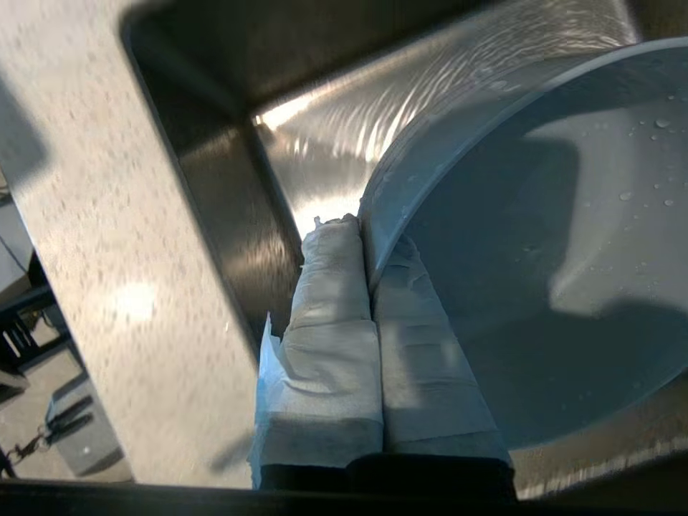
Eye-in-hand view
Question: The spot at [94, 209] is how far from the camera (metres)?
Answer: about 0.266 m

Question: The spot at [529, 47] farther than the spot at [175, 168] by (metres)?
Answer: about 0.186 m

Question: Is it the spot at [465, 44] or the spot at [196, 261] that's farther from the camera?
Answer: the spot at [465, 44]

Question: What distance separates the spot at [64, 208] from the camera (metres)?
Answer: about 0.267 m

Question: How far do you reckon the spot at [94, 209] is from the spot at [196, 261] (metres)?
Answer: about 0.069 m

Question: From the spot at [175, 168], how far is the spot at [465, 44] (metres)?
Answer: about 0.324 m

